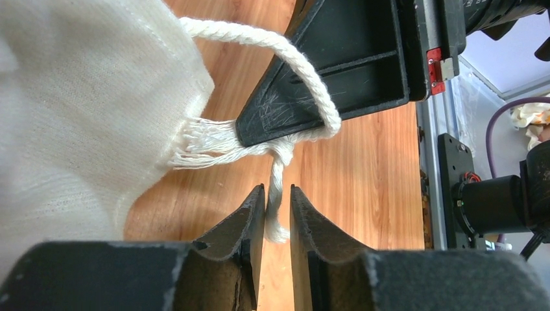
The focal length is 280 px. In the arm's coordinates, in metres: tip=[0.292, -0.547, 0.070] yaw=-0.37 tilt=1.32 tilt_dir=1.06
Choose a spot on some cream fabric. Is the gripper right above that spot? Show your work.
Cream fabric: at (106, 81)
Spot straight below the gripper: (238, 209)
Offset right in the image ≈ -0.081 m
Offset up in the image ≈ 0.008 m
Image right, in the arm's axes = (cos(yaw), sin(yaw)) = (cos(-0.37), sin(-0.37)) = (0.932, -0.362)
Image up, in the arm's axes = (-sin(yaw), cos(yaw)) = (0.362, 0.932)
Move = offset right × image right + offset up × image up = -0.081 × (0.932, -0.362) + 0.008 × (0.362, 0.932) = (-0.073, 0.037) m
Goal = tip + move = (0.292, -0.547) + (-0.073, 0.037) = (0.219, -0.510) m
Length of the move = √((-0.073)² + 0.037²) = 0.082 m
Lined up (within 0.02 m)? 0.082 ≥ 0.02, so no
